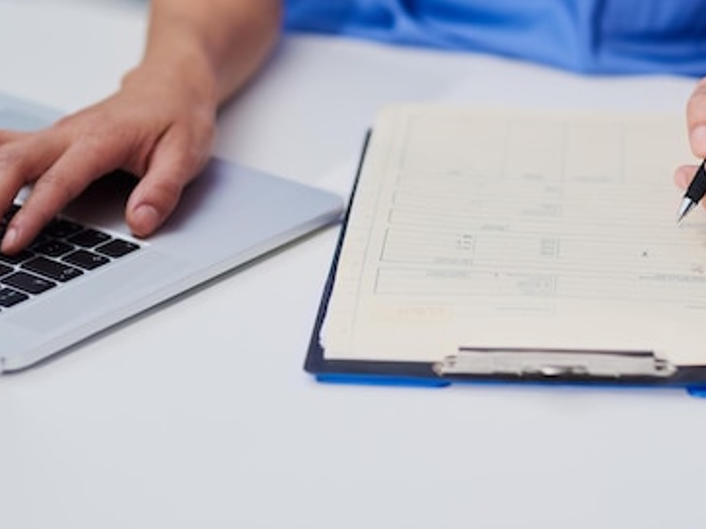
Question: At what distance from the camera does the clipboard at pixel 572,358 appear?
Answer: 1046 millimeters.

Question: Can you estimate how long the clipboard clip at pixel 553,364 is?
Answer: 103 millimeters.

